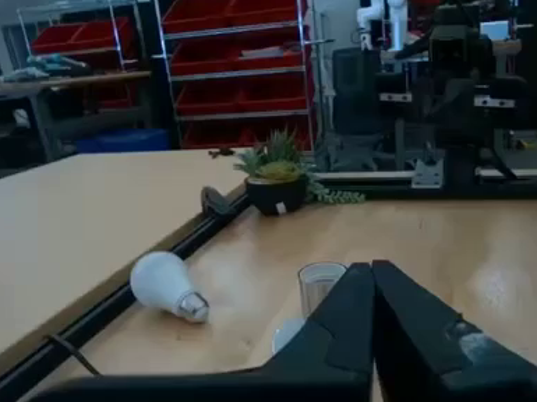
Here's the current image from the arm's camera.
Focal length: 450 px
Prompt: sideways and vertical correction to aim the gripper at the white pear-shaped lightbulb @ [162, 285] in cm?
Response: Left by 18.3 cm, down by 17.7 cm.

Prompt: For this image, determine the depth of the white pear-shaped lightbulb @ [162, 285]. (Unit: cm)
Response: 45.8 cm.

